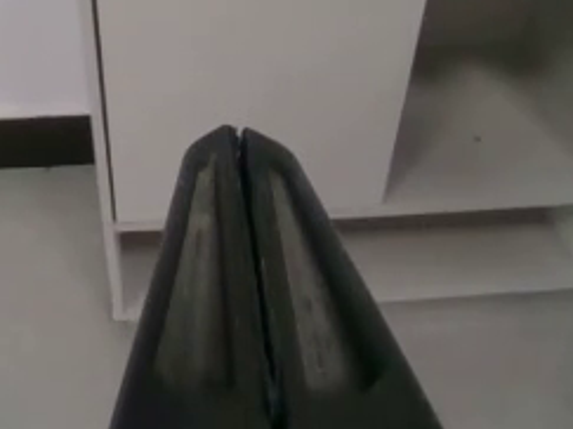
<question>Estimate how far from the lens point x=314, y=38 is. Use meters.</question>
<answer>Estimated at 0.677 meters.</answer>
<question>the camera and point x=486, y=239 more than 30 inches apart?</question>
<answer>Yes.</answer>
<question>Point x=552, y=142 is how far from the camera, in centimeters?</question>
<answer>Estimated at 94.3 centimeters.</answer>
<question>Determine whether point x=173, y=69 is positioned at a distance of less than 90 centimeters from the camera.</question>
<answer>Yes.</answer>
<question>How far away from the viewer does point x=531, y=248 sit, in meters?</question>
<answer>0.992 meters from the camera.</answer>
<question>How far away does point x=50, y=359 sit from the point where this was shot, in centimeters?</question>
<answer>That's 83.9 centimeters.</answer>
